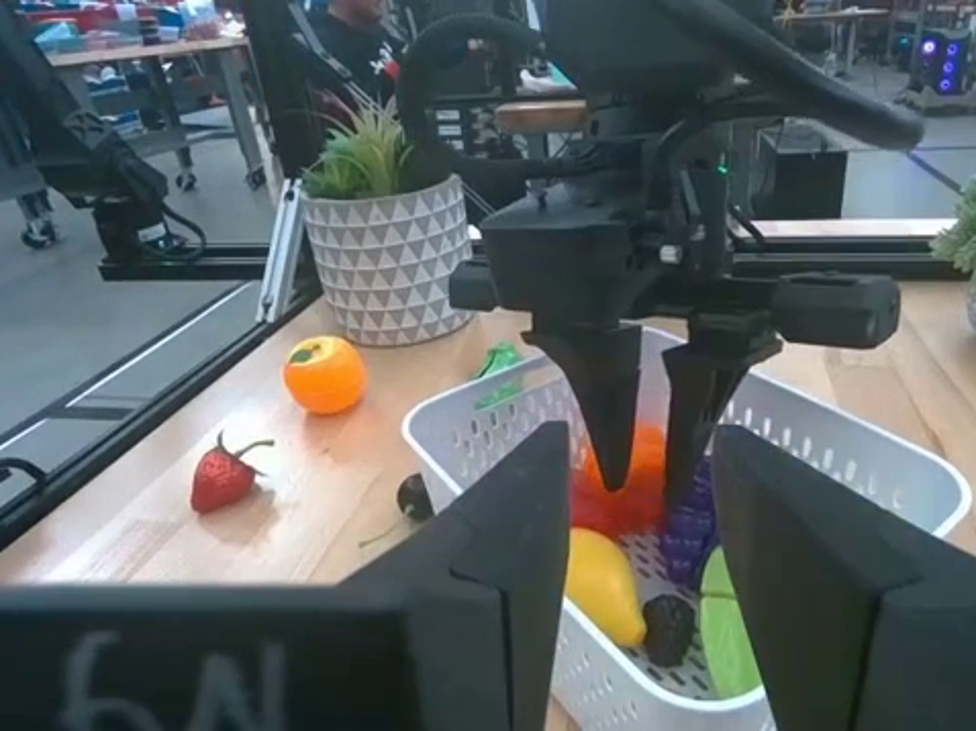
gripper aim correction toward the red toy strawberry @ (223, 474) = left by 8.4 in; down by 5.4 in
